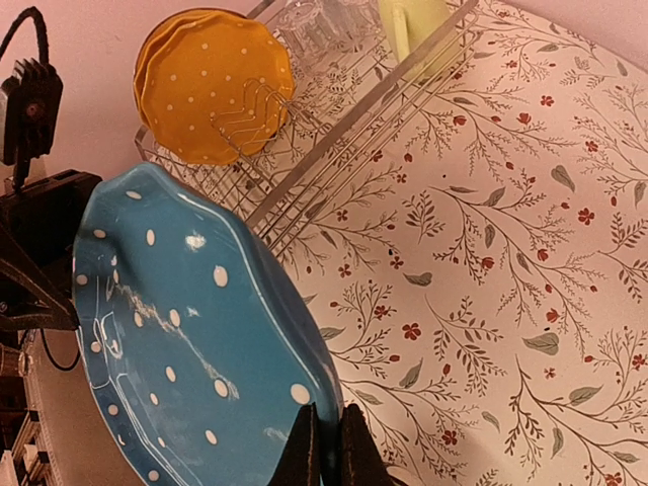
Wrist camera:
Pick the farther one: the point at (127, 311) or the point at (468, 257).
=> Ranking the point at (127, 311) and the point at (468, 257) by depth, the farther comes out as the point at (468, 257).
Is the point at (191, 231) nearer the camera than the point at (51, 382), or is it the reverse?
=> Out of the point at (191, 231) and the point at (51, 382), closest to the camera is the point at (191, 231).
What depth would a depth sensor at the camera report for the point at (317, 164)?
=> The camera sees the point at (317, 164) at a depth of 0.415 m.
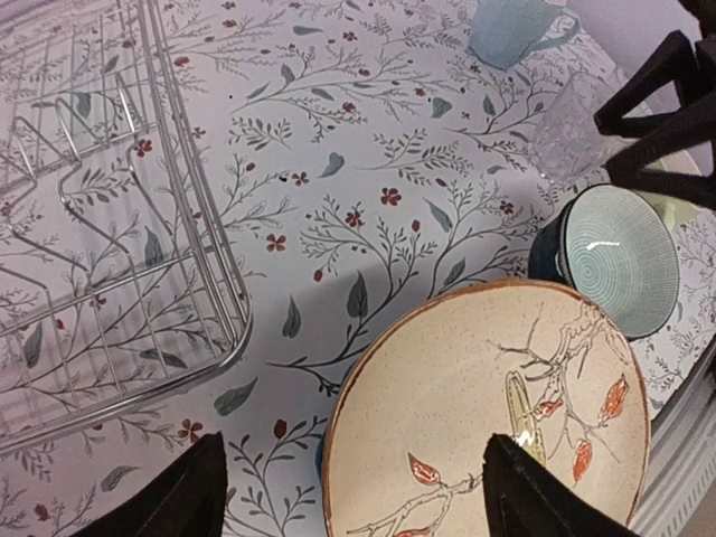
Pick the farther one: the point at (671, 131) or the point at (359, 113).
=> Ranking the point at (671, 131) and the point at (359, 113) by depth, the farther comes out as the point at (359, 113).
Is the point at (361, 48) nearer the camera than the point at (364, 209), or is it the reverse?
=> Out of the point at (361, 48) and the point at (364, 209), closest to the camera is the point at (364, 209).
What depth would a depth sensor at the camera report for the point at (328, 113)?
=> The camera sees the point at (328, 113) at a depth of 0.302 m.
